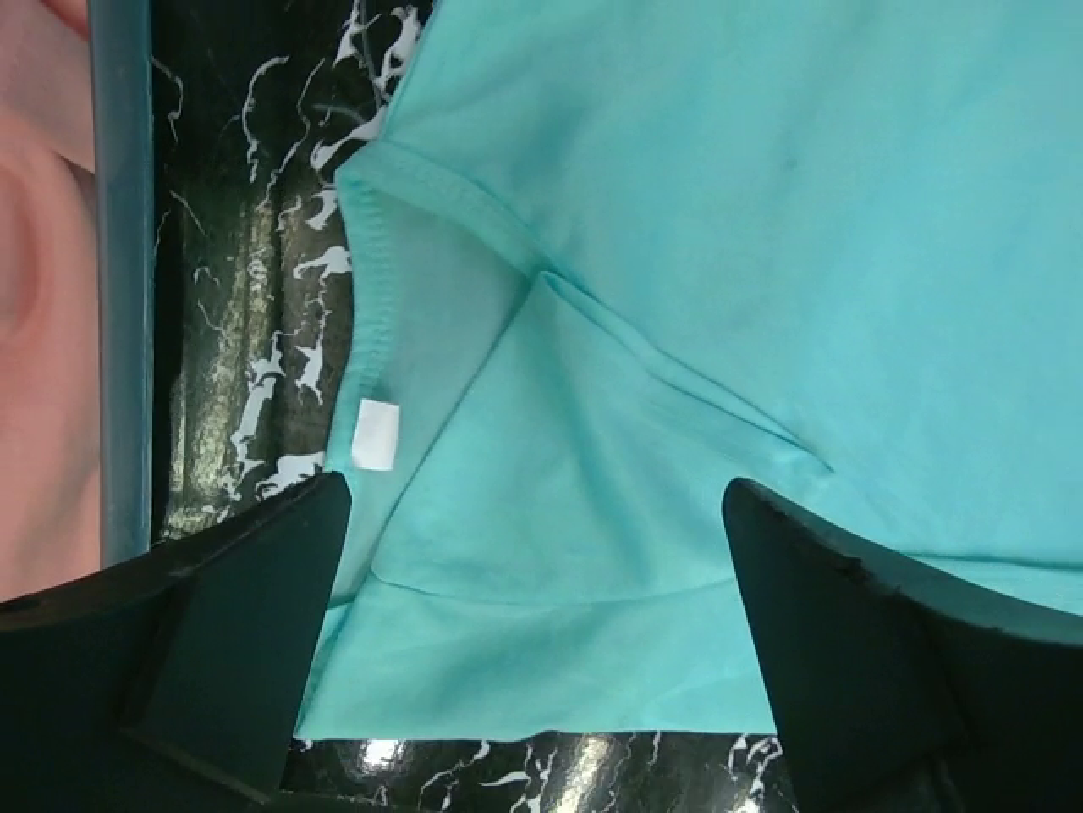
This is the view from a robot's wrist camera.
How is the small white tag positioned relative to the camera? Give its x, y, z in cm, where the axes are x right, y down, z forward.

(-6.3, 1.3, 24.6)

